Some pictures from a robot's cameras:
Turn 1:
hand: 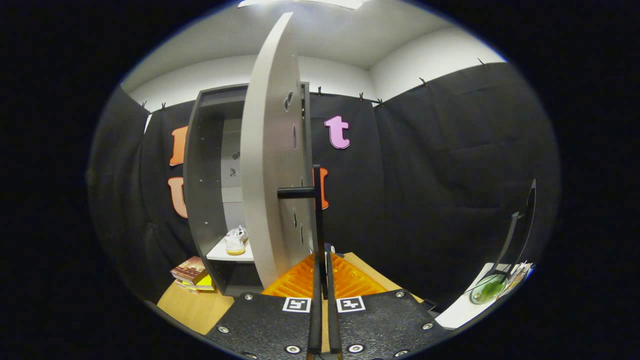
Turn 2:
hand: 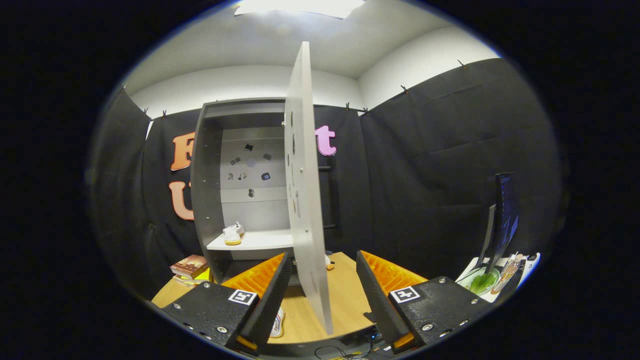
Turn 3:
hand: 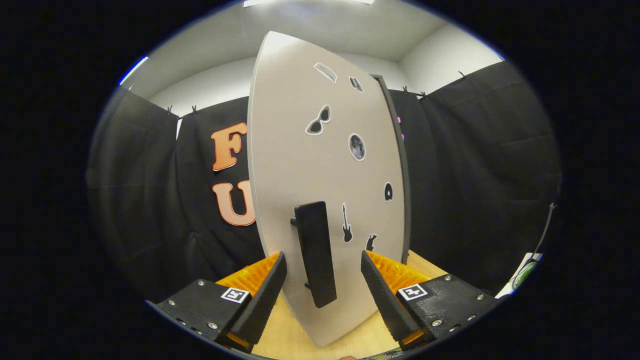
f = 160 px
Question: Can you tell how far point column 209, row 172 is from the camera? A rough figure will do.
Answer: Roughly 83 centimetres.

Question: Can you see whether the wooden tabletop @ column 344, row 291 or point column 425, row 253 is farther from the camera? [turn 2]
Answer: Farther: point column 425, row 253

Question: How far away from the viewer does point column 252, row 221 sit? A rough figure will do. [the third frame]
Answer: It's 84 centimetres away.

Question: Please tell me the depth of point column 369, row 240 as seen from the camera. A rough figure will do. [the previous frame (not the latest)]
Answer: About 121 centimetres from the camera.

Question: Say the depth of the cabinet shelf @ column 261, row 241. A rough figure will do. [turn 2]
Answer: The camera is 55 centimetres from the cabinet shelf @ column 261, row 241.

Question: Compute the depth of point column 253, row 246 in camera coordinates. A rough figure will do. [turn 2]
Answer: It's roughly 50 centimetres from the lens.

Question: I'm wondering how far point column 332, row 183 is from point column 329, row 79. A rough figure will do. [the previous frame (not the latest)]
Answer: approx 161 centimetres

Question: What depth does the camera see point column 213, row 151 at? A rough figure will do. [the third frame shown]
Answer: Its depth is about 83 centimetres.

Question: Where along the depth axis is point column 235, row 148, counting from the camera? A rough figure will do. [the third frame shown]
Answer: Somewhere near 85 centimetres.

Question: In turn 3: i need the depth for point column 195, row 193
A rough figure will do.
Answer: Point column 195, row 193 sits about 80 centimetres away.

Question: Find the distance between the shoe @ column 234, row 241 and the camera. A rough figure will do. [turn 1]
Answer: The camera is 42 centimetres from the shoe @ column 234, row 241.

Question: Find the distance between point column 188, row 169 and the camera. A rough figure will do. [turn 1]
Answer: About 35 centimetres.

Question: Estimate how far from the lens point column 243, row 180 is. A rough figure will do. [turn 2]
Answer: I'd say 75 centimetres.

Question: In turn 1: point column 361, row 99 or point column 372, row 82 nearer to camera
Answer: Point column 361, row 99.

